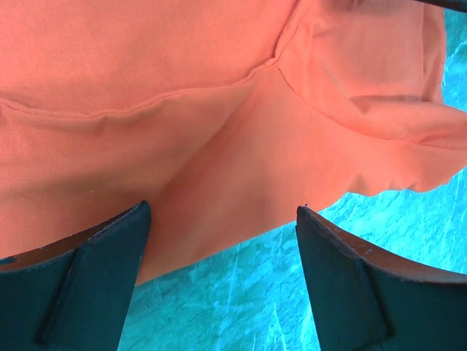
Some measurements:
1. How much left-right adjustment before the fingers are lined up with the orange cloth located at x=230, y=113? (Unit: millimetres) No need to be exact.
right 4 mm
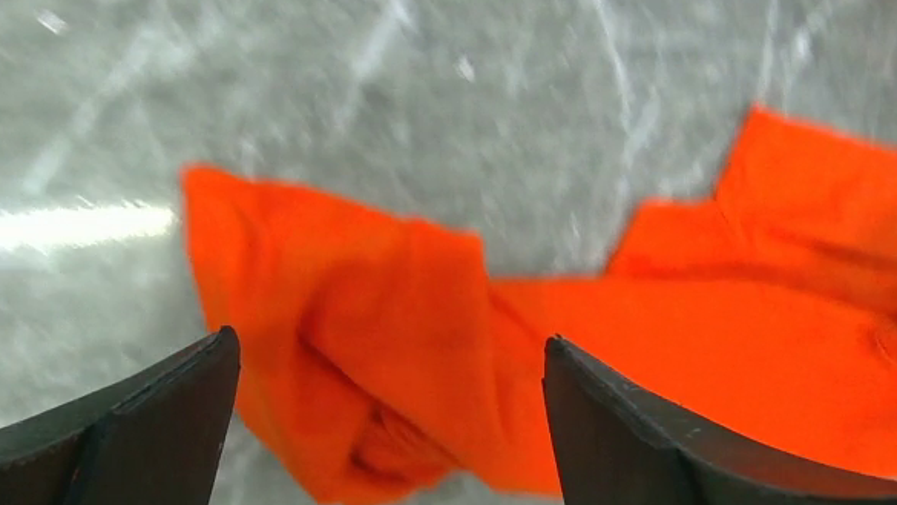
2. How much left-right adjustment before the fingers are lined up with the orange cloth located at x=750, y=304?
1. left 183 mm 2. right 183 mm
2. right 183 mm
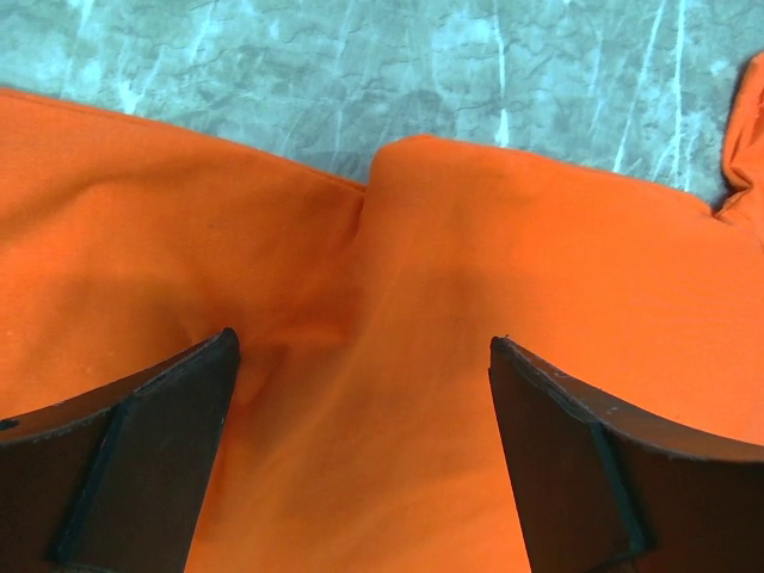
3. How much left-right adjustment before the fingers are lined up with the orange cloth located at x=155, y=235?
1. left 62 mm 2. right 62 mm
1. left 62 mm
